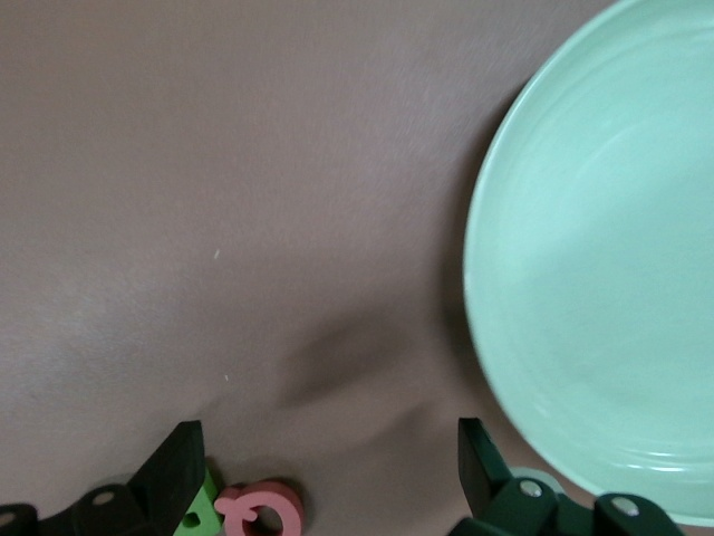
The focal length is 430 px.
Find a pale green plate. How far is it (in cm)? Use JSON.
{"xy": [588, 262], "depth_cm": 17.1}
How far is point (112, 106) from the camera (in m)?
0.171
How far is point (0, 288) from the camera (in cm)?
17.9
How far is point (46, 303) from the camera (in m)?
0.179
